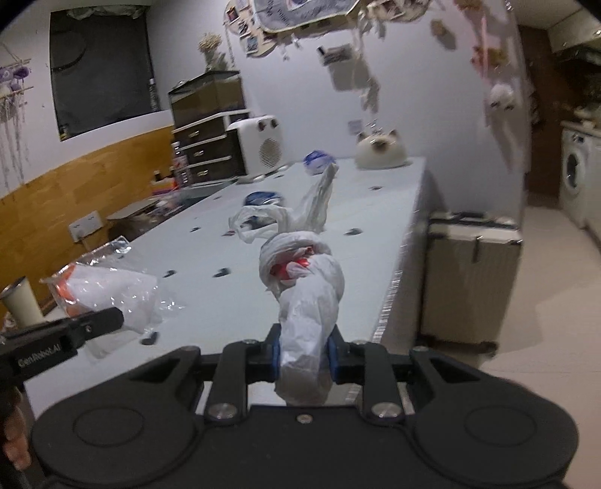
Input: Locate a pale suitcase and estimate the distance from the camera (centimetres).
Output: (470, 282), 86 centimeters
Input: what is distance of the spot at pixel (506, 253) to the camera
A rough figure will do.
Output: 75 centimeters
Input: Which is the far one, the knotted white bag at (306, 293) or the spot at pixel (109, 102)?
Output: the spot at pixel (109, 102)
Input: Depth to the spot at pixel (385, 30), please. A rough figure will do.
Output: 73 centimeters
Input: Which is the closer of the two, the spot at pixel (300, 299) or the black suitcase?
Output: There isn't a black suitcase in this view.
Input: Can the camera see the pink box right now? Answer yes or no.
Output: no
